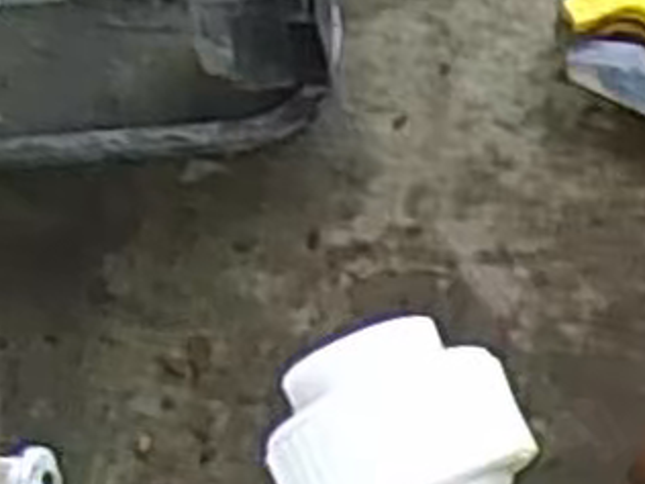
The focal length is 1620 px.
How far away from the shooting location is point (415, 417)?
15.49 inches

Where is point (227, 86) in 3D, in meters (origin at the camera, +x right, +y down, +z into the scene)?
(-0.042, -0.070, 0.736)

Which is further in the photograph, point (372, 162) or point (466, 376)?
point (372, 162)

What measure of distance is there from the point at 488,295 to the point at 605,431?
0.08 metres

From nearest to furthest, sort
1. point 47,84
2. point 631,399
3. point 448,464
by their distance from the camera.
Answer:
point 448,464
point 631,399
point 47,84

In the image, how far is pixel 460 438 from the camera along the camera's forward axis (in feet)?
1.29

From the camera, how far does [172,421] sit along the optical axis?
2.239 feet

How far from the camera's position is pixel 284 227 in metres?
0.71

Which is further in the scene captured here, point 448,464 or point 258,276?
point 258,276

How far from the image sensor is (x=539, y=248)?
70.2 cm

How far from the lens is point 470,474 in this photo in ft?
1.28

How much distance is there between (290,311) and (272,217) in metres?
0.05

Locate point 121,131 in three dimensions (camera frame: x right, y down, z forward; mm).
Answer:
(-88, -49, 727)

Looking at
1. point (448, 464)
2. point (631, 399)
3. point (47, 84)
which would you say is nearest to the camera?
point (448, 464)

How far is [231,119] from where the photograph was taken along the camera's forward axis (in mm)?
729

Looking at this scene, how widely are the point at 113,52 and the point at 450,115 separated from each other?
15.8cm

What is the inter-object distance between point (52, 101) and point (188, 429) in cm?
17.1

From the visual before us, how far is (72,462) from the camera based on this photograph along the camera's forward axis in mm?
682

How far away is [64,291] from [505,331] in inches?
7.51

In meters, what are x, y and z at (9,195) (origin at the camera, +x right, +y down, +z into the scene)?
(-0.137, -0.021, 0.733)

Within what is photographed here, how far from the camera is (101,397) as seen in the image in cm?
69.3

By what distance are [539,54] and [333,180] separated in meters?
0.11
